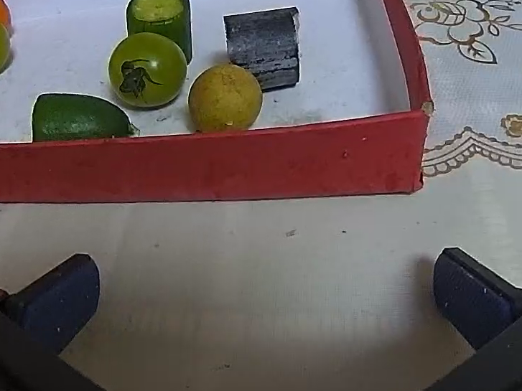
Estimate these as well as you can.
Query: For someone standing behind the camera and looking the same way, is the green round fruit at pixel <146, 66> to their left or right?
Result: left
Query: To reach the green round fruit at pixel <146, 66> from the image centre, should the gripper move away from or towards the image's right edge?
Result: away from
